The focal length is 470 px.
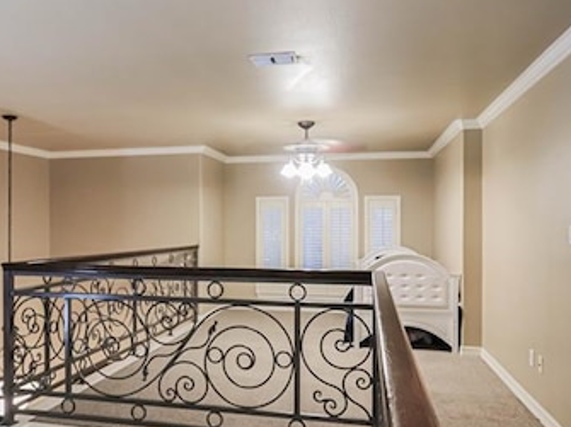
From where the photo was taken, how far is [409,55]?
10.8ft

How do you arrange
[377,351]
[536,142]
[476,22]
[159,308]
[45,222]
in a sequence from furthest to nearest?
[45,222]
[159,308]
[536,142]
[476,22]
[377,351]

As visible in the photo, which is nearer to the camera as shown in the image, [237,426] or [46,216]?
[237,426]

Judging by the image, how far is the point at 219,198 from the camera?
24.9ft

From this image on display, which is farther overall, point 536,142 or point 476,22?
point 536,142

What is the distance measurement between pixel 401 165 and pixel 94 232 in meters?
4.85

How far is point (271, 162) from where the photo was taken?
7.77 meters

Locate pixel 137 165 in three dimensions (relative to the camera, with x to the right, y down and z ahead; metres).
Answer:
(-2.22, -0.70, 6.89)

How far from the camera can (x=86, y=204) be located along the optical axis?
6986mm

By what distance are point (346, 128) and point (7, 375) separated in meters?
4.32

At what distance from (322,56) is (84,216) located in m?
5.10

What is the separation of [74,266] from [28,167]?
183 inches

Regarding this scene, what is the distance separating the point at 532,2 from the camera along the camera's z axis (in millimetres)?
2589

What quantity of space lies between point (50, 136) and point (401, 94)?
440cm

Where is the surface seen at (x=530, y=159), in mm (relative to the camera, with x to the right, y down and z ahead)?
(1845, -402, 3724)

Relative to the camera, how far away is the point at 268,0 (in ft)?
8.07

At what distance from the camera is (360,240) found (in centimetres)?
767

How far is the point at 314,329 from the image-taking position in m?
5.97

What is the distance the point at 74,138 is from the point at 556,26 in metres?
5.40

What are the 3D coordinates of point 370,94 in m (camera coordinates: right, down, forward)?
(0.73, -1.04, 4.25)

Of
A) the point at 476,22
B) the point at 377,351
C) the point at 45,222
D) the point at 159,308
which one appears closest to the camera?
the point at 377,351

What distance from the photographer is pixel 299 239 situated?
25.4 feet

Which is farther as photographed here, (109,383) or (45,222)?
(45,222)
